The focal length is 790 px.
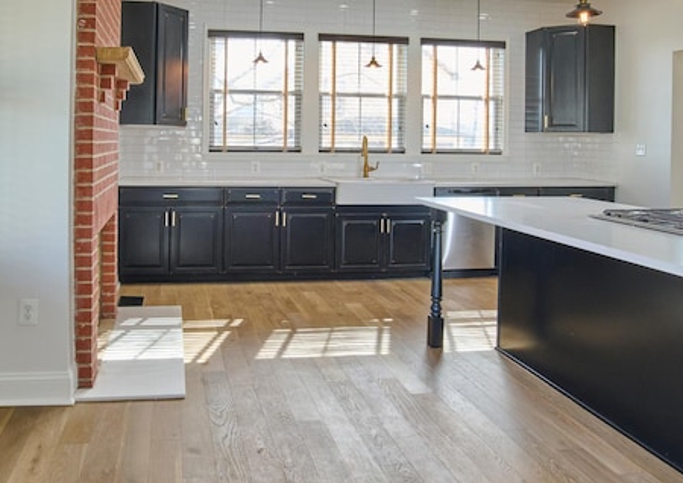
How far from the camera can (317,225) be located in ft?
22.7

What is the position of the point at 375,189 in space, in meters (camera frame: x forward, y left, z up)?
(6.95, -0.30, 0.46)

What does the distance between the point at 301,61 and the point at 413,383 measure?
4.23 meters

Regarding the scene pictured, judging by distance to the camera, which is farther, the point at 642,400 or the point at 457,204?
the point at 457,204

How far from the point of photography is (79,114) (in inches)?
143

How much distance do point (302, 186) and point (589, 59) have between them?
9.80 feet

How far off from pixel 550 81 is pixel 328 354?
168 inches

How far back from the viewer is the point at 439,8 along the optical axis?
764cm

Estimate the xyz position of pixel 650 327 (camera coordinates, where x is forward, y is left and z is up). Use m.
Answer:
(3.20, -1.24, -0.34)

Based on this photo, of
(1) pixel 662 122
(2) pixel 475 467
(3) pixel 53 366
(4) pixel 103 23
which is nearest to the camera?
(2) pixel 475 467

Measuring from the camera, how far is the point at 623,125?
24.8 ft

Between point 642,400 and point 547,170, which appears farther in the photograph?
point 547,170

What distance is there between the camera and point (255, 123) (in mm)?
7381

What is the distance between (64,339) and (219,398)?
749mm

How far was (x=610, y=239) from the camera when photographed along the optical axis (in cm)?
293

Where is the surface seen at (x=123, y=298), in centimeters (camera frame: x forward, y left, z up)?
(597, 165, -43)

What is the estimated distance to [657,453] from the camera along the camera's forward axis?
122 inches

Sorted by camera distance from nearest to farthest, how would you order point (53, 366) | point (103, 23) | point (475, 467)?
point (475, 467) → point (53, 366) → point (103, 23)

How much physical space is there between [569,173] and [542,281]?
4.18m

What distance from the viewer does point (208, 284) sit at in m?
6.75

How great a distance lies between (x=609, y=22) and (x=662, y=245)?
5.44m

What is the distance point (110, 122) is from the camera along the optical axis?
15.2 feet

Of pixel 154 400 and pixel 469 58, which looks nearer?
pixel 154 400
